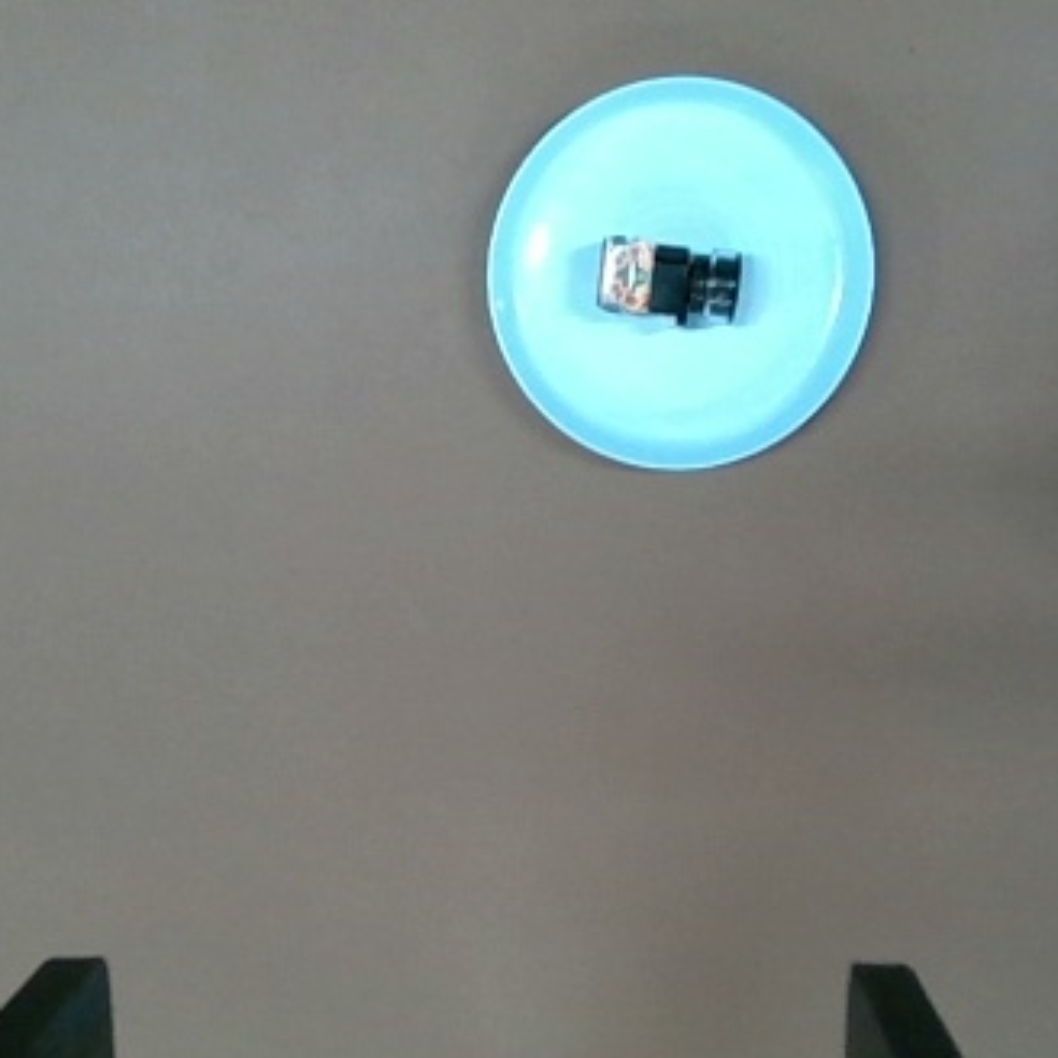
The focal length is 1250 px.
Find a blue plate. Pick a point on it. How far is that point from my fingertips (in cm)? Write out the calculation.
Where the fingertips would meet: pixel (480, 1031), depth ≈ 16.4 cm
Blue plate: pixel (682, 159), depth ≈ 60.5 cm
Ahead = object depth − fingertip depth = 60.5 − 16.4 = 44.1 cm
Right of the fingertips ≈ 7.0 cm
Down from the fingertips ≈ -25.6 cm
Straight-line distance = √(ahead² + right² + down²) = √(44.1² + 7.0² + (-25.6)²) = 51.5 cm
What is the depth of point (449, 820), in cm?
68.3
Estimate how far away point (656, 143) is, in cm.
60.3
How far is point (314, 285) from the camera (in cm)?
63.3
